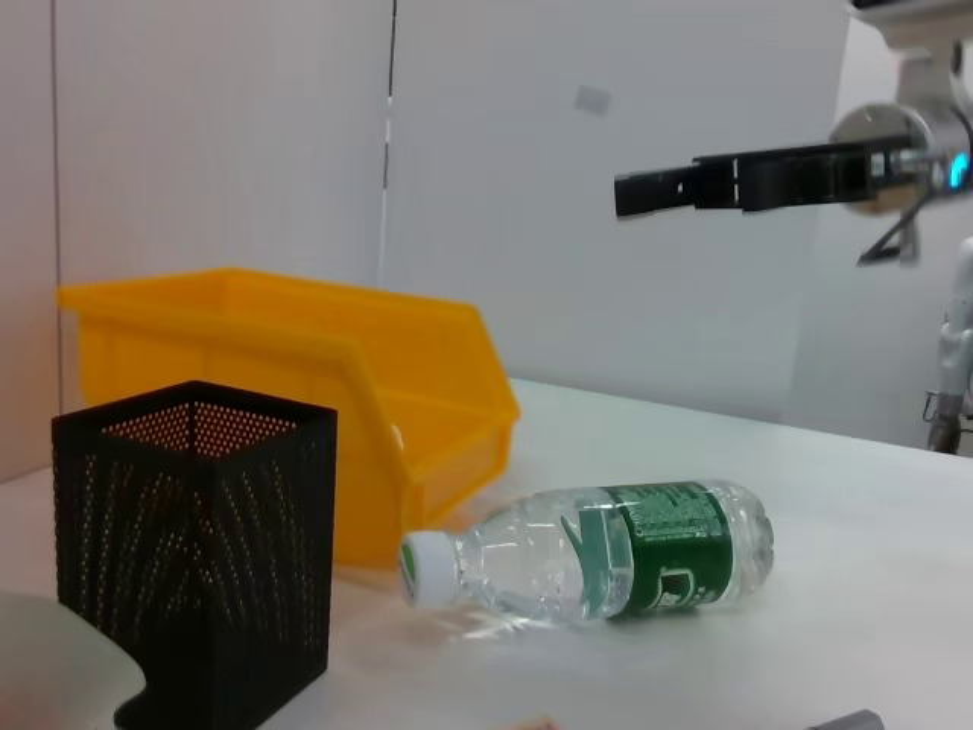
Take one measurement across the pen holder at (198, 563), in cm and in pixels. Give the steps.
Physical size: about 9.8 cm
Edge pixels: (57, 555), (332, 555)
Size in pixels = 332 - 57 = 275 px
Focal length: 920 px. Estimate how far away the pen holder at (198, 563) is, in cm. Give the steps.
Distance from the camera = focal length * physical size / size in pixels = 920 * 9.8 / 275 = 32.8 cm
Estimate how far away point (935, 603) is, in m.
0.49
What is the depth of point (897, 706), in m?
0.39
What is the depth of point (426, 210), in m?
0.91
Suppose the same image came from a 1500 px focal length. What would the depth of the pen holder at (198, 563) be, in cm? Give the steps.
Distance from the camera = focal length * physical size / size in pixels = 1500 * 9.8 / 275 = 53.5 cm
